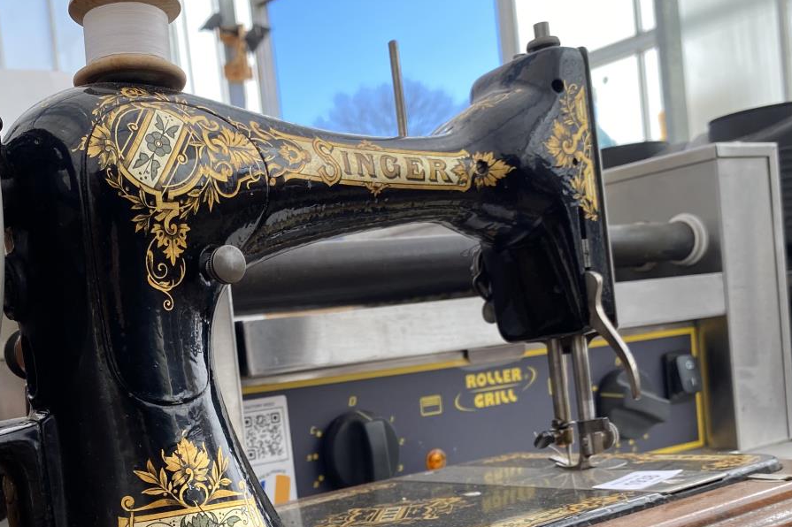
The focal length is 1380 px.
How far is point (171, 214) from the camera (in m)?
0.518
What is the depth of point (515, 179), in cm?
62.6
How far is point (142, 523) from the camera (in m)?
0.513
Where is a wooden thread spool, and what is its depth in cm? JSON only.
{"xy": [127, 33], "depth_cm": 52.9}
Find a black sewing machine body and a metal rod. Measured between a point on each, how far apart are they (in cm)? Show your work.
Black sewing machine body: at (160, 293), depth ~ 52.2 cm
Metal rod: at (582, 396), depth ~ 67.2 cm
Offset in the image plane ~ 19.6 cm
Depth offset = 67.2 - 52.2 = 15.0 cm
Distance = sqrt(offset in the image plane**2 + depth offset**2) = sqrt(19.6**2 + 15.0**2) = 24.7 cm
